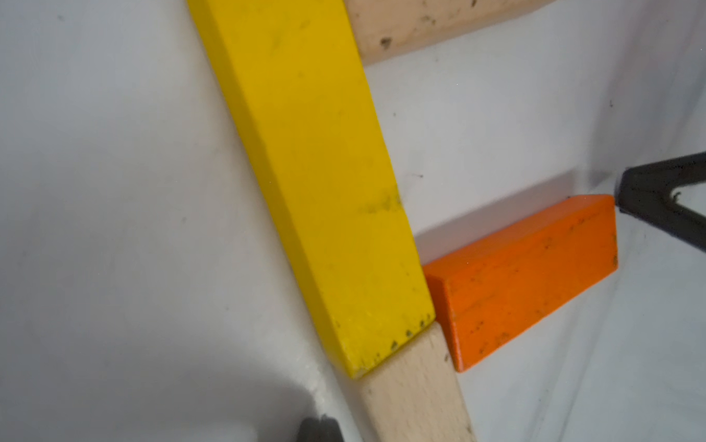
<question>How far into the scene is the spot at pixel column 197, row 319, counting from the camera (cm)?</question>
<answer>around 7.6 cm</answer>
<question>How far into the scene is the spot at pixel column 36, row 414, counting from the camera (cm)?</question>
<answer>around 6.1 cm</answer>
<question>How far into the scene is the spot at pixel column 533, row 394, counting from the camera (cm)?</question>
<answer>around 14.4 cm</answer>
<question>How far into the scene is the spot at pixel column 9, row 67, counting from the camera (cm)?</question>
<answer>around 5.7 cm</answer>
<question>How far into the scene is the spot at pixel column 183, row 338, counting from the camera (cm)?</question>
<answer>around 7.5 cm</answer>
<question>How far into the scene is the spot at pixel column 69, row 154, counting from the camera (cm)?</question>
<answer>around 6.2 cm</answer>
